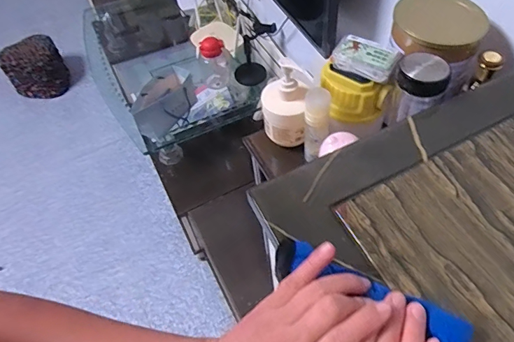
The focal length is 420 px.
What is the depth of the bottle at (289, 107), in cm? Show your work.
Edge pixels: (291, 60), (278, 145)
Real size: about 12.6 cm
Apparent size = sqrt((291 - 278)^2 + (145 - 60)^2) = 86 px
Depth = focal length * real size / apparent size = 420 * 12.6 / 86 = 61.5 cm
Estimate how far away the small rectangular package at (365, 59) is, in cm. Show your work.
Edge pixels: (333, 49), (394, 70)
Real size: about 8.9 cm
Apparent size = sqrt((394 - 333)^2 + (70 - 49)^2) = 65 px
Depth = focal length * real size / apparent size = 420 * 8.9 / 65 = 57.5 cm
